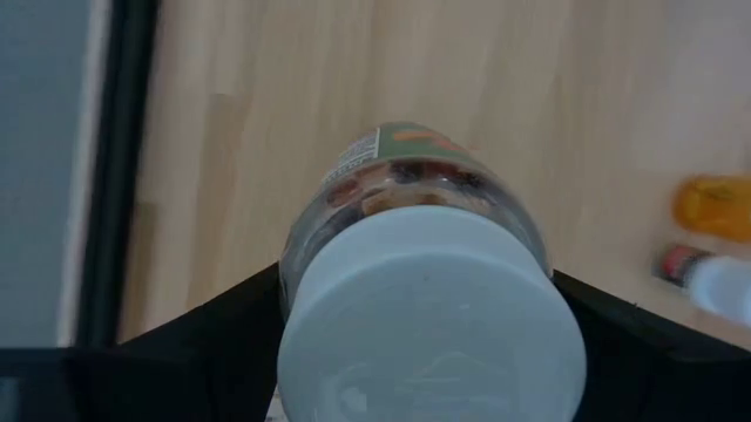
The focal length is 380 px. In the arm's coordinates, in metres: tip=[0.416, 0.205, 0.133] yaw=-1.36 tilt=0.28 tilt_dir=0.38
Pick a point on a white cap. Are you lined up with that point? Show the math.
White cap: at (434, 334)
Spot straight below the gripper: (413, 280)
Error right in the picture ~ 0.001 m
Error up in the picture ~ 0.005 m (measured parallel to the ground, though from here the point appears below the landing spot)
Picture right, in the arm's axes = (cos(yaw), sin(yaw)) = (cos(-1.36), sin(-1.36)) = (0.209, -0.978)
Picture up, in the arm's axes = (-sin(yaw), cos(yaw)) = (0.978, 0.209)
Move = error right * picture right + error up * picture up = 0.001 * (0.209, -0.978) + 0.005 * (0.978, 0.209) = (0.005, 0.000) m
Target = tip + move = (0.416, 0.205) + (0.005, 0.000) = (0.421, 0.205) m
Distance to move = sqrt(0.005**2 + 0.000**2) = 0.005 m
Lined up (within 0.02 m)? 0.005 < 0.02, so yes
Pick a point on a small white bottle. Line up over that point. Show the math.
Small white bottle: at (712, 276)
Spot straight below the gripper: (413, 280)
Error right in the picture ~ 0.171 m
Error up in the picture ~ -0.023 m
Picture right, in the arm's axes = (cos(yaw), sin(yaw)) = (cos(-1.36), sin(-1.36)) = (0.209, -0.978)
Picture up, in the arm's axes = (-sin(yaw), cos(yaw)) = (0.978, 0.209)
Move = error right * picture right + error up * picture up = 0.171 * (0.209, -0.978) + (-0.023) * (0.978, 0.209) = (0.013, -0.172) m
Target = tip + move = (0.416, 0.205) + (0.013, -0.172) = (0.429, 0.033) m
Distance to move = sqrt(0.013**2 + (-0.172)**2) = 0.172 m
Lined up before the move (within 0.02 m)? 0.172 >= 0.02, so no
